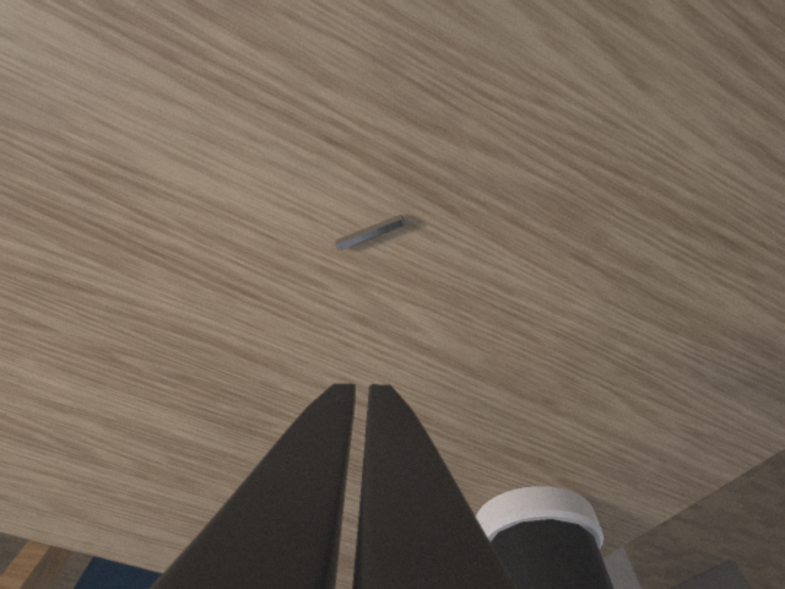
Input: What left-right and up-down translation of the end effector aligns it with the driver bit, leaving depth alone in inches? Use a full sentence.
Output: To line the gripper up with the driver bit, it should move 0.0 inches right and 1.6 inches up.
Input: Could you estimate how far pixel x=221, y=411 is from the fingertips of the gripper in inches? Use a full sentence.
Output: The straight-line distance between the gripper tips and pixel x=221, y=411 is 6.4 inches.
Input: How far does the hand have to reach forward to get level with the driver bit in inches? Use a full sentence.
Output: The axial distance from the jaws to the driver bit is 2.6 inches.
Input: Right or left: which way to slide the gripper toward pixel x=133, y=546? Use a full sentence.
Output: To line up with pixel x=133, y=546, the gripper must shift left.
Input: Which way to pixel x=223, y=90 from the tool tip, left or right? Use a full sentence.
Output: Measured against the claw, pixel x=223, y=90 lies left.
